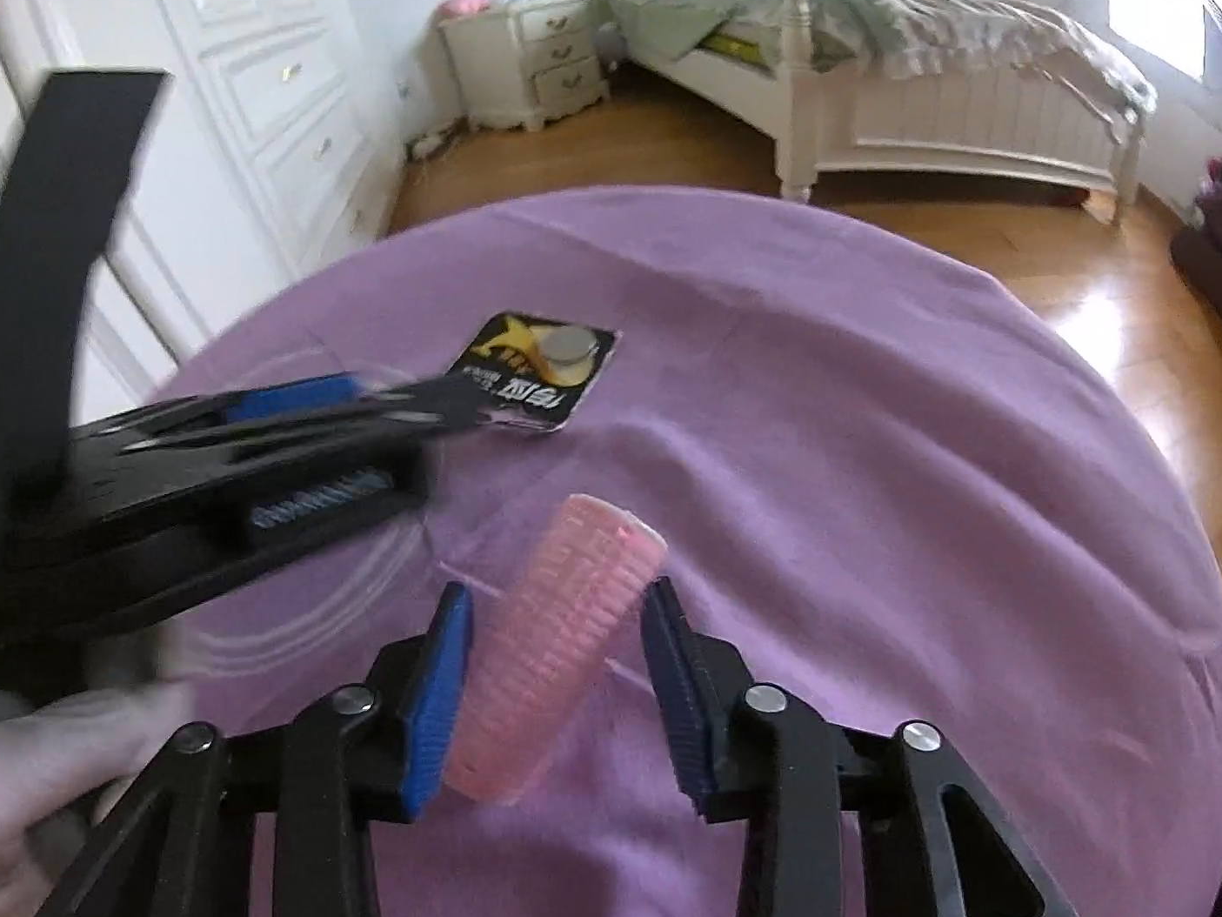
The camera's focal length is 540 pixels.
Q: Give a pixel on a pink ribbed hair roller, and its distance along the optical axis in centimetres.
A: <557, 647>, 11.3 cm
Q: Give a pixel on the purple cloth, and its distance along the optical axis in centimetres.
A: <939, 499>, 13.4 cm
